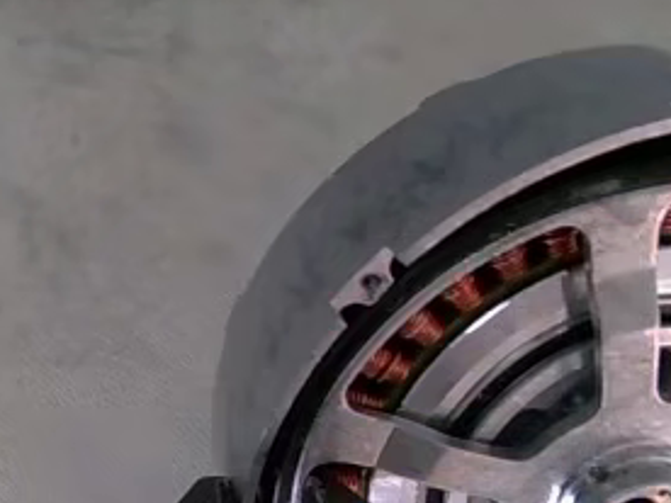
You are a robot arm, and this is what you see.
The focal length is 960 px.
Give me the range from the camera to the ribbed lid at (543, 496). The depth of the ribbed lid at (543, 496) is 0.10 meters.
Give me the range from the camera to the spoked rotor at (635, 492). The depth of the spoked rotor at (635, 492) is 0.10 meters.
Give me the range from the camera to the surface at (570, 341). The depth of the surface at (570, 341) is 0.10 meters.
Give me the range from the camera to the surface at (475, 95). The depth of the surface at (475, 95) is 0.10 meters.
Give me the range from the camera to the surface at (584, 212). The depth of the surface at (584, 212) is 0.09 meters.
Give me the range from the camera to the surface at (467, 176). The depth of the surface at (467, 176) is 0.09 meters.
